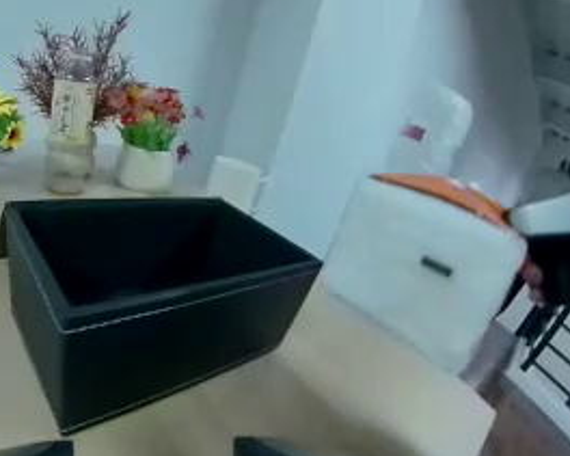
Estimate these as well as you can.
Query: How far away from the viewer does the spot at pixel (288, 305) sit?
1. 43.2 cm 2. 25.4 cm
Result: 2
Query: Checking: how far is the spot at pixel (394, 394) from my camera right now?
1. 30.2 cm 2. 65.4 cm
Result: 1
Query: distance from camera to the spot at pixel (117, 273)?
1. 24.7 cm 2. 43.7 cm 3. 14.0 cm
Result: 1
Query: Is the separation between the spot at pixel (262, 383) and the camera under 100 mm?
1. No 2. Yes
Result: 1
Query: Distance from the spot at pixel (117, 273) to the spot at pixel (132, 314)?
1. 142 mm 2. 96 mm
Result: 1
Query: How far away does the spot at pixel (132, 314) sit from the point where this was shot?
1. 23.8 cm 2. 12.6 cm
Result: 2
